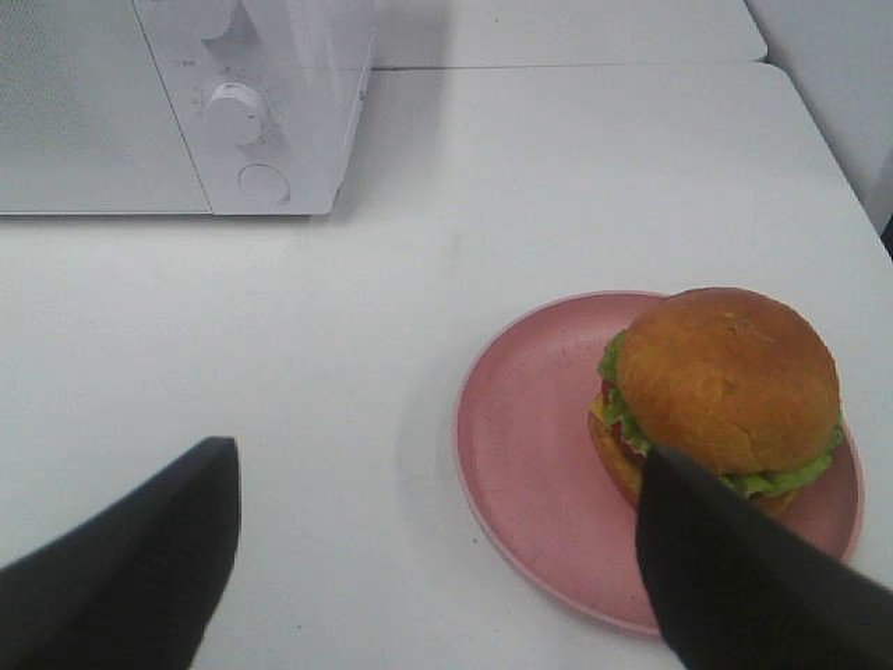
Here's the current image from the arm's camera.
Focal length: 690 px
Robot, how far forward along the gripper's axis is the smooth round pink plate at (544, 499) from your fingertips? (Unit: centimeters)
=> roughly 21.4 centimeters
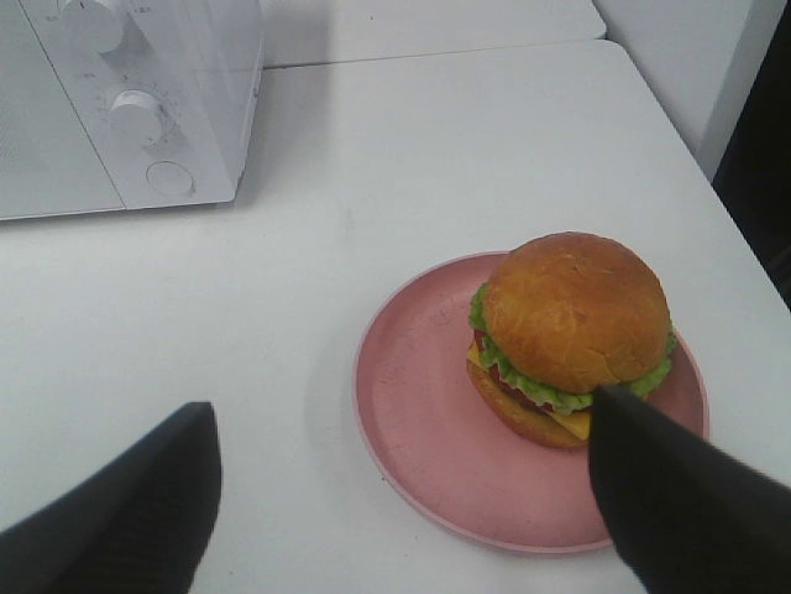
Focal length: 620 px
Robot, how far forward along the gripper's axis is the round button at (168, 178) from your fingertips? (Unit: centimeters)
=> roughly 40.8 centimeters
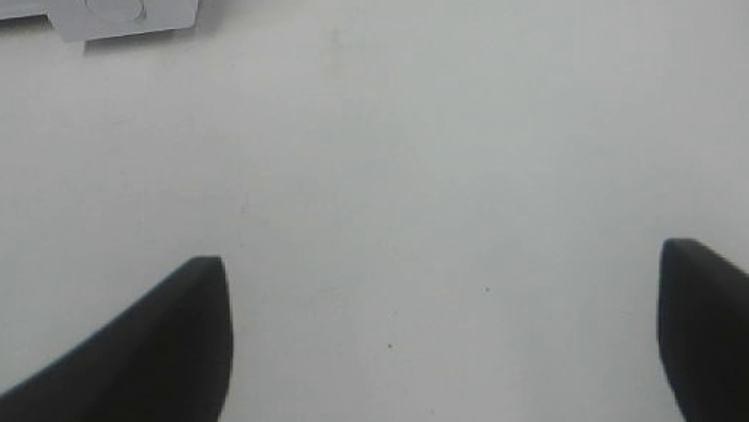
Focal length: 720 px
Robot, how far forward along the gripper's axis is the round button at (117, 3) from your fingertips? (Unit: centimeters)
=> roughly 39.0 centimeters
